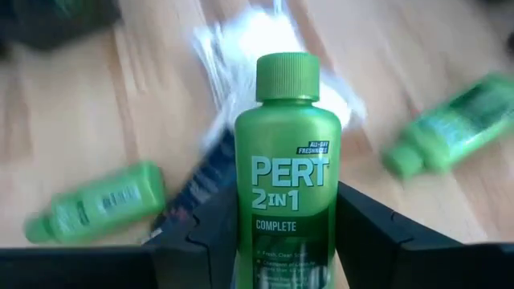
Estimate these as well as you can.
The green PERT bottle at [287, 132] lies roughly 0.036 m from the fingertips.
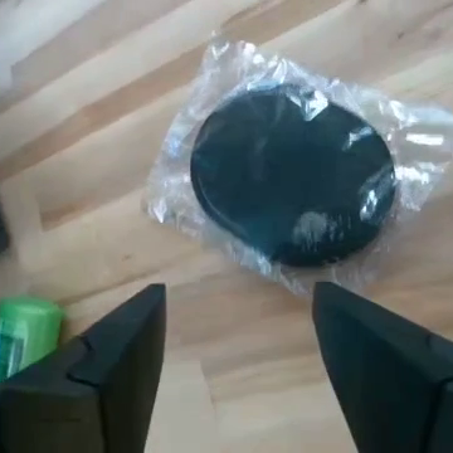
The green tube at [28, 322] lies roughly 0.157 m from the fingertips.
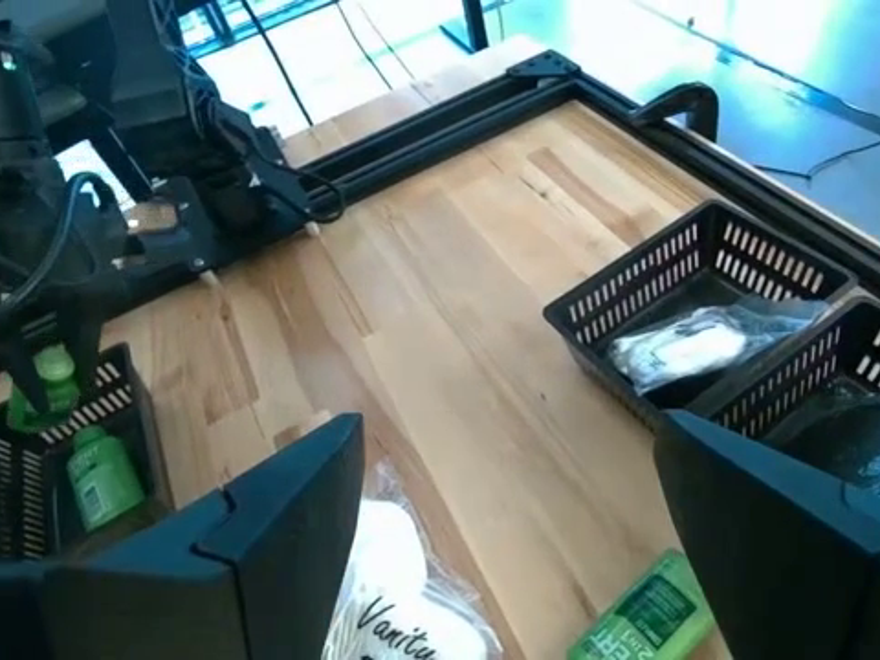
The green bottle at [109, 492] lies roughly 0.378 m from the fingertips.
